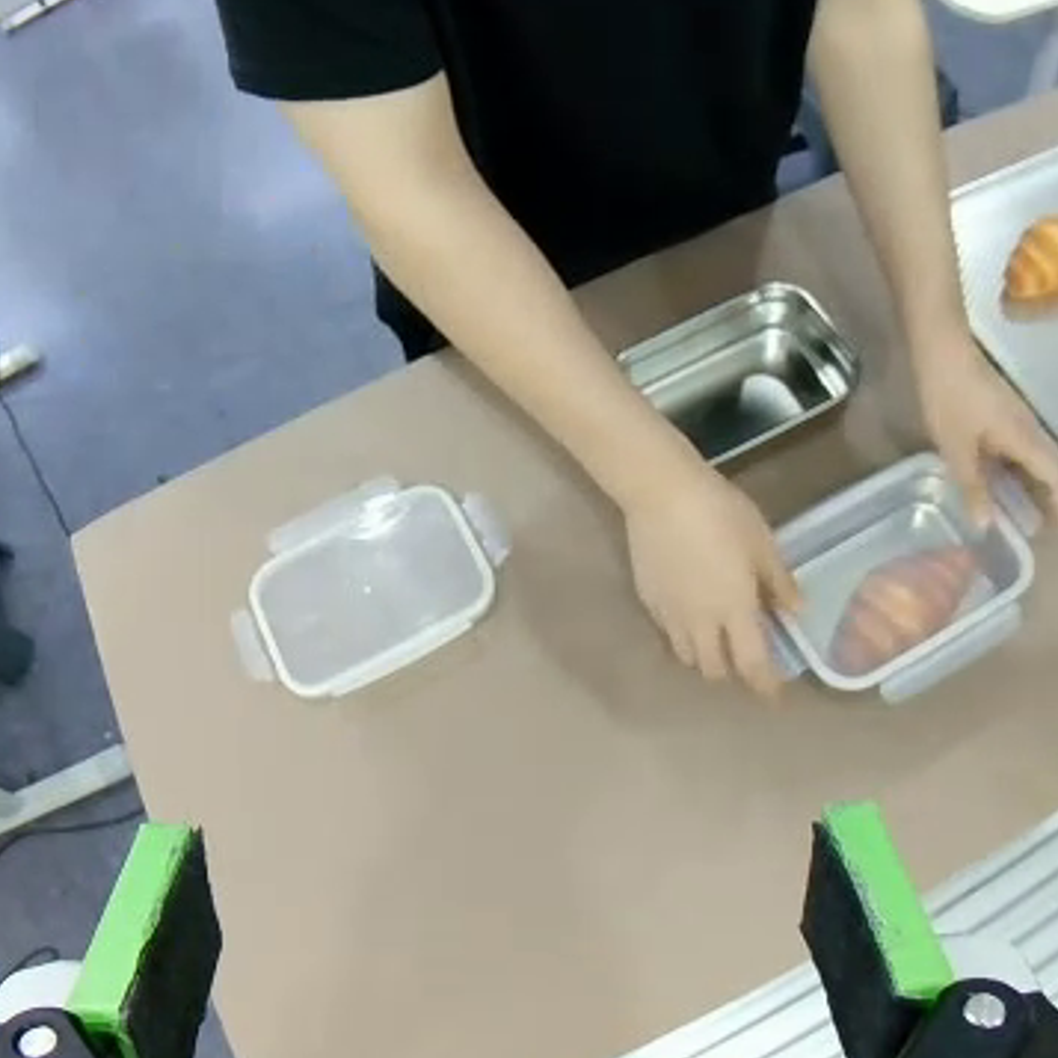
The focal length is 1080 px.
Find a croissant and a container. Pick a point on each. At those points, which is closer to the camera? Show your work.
Croissant: pixel (905, 600), depth ~ 74.3 cm
Container: pixel (371, 579), depth ~ 86.2 cm
Comparison: 74.3 < 86.2
Closer to the camera: croissant
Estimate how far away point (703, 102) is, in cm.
77.0
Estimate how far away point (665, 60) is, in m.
0.716
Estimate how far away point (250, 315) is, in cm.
218.2
